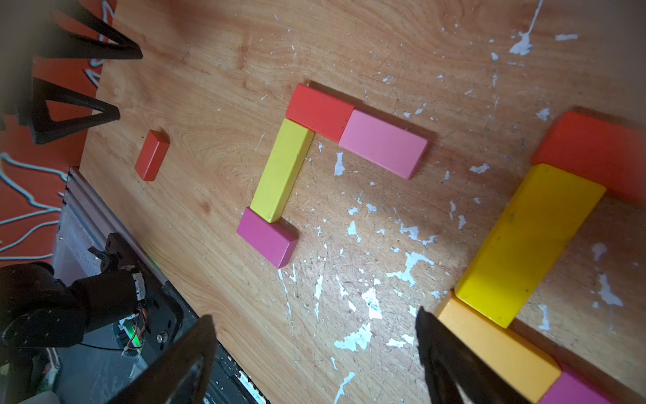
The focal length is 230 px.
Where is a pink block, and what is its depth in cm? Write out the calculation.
Pixel: (389, 146)
Opposite edges: (345, 127), (419, 160)
Apparent size = sqrt((419 - 345)**2 + (160 - 127)**2) = 81 px
Actual size ~ 6.0 cm
Depth = focal length * actual size / apparent size = 230 * 6.0 / 81 = 17.0 cm
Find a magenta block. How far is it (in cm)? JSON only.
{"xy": [568, 390], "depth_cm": 12.3}
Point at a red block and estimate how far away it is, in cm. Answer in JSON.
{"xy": [315, 110], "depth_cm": 19.5}
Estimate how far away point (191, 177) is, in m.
0.288
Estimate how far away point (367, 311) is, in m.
0.187
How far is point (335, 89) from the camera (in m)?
0.203
